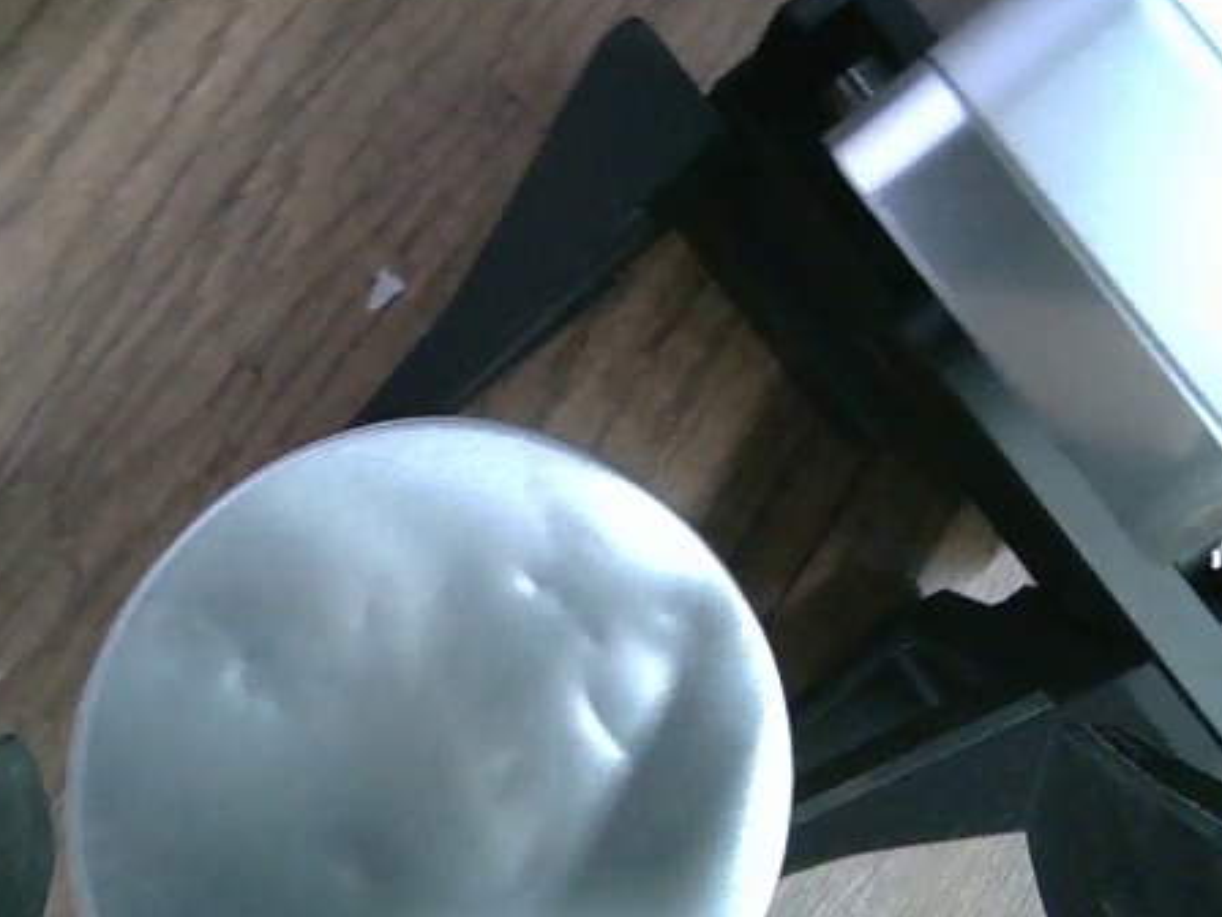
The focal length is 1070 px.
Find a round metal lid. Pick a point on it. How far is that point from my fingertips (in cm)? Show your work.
Where the fingertips would meet: pixel (541, 795), depth ≈ 9.5 cm
Round metal lid: pixel (429, 757), depth ≈ 12.1 cm
Ahead = object depth - fingertip depth = 12.1 - 9.5 = 2.6 cm
Right of the fingertips ≈ -1.3 cm
Down from the fingertips ≈ 0.5 cm
Distance = √(ahead² + right² + down²) = √(2.6² + (-1.3)² + 0.5²) = 2.9 cm
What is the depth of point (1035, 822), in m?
0.095
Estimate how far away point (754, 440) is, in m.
0.201
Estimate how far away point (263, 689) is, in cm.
12.0
